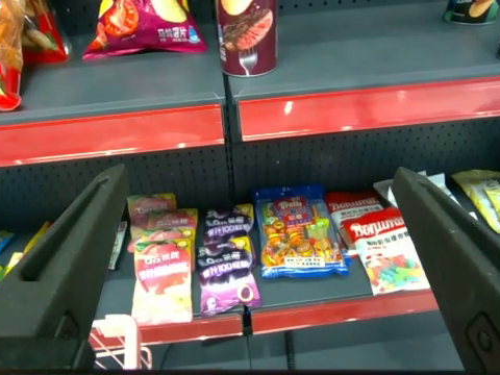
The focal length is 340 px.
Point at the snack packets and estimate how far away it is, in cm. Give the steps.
Position in the image: (295, 234)
Endpoints: (260, 236), (332, 228)
Size in pixels = √((332 - 260)² + (236 - 228)²) = 72 px
True size ≈ 15.0 cm
Distance = focal length · true size / size in pixels = 340 · 15.0 / 72 = 70.8 cm
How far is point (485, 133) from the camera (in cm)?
77.2
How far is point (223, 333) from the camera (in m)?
0.61
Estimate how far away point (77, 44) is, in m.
0.51
